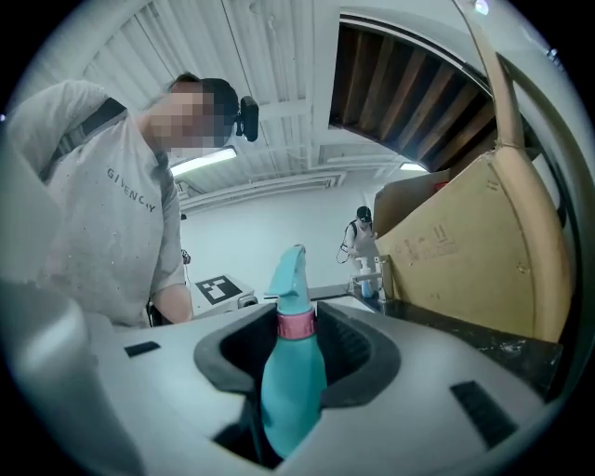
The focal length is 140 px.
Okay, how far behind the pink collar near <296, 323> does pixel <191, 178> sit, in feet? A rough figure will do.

7 feet

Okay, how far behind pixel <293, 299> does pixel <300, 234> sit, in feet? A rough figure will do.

8 feet

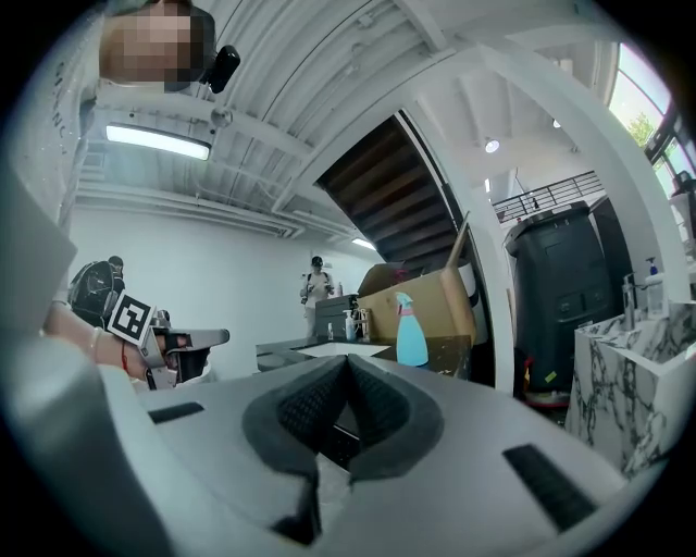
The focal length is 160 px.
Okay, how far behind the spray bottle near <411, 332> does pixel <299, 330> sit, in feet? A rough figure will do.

8 feet

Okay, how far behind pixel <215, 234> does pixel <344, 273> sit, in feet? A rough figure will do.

6 feet

